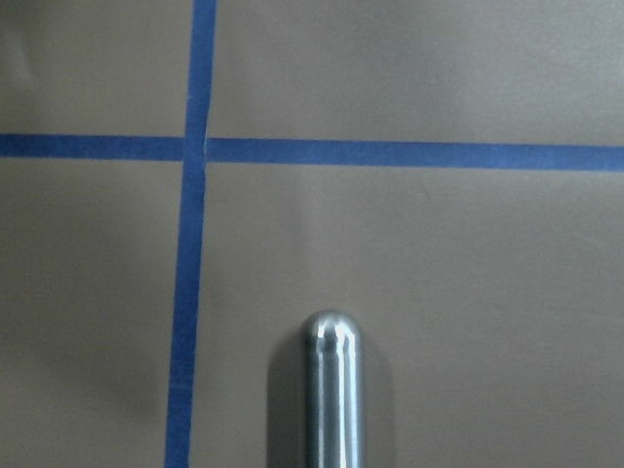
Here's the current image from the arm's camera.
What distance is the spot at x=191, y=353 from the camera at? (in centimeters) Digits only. 19.3
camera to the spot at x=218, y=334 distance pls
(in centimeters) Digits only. 19.3
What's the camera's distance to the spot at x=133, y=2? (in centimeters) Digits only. 20.6
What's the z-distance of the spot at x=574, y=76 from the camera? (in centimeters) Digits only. 19.2
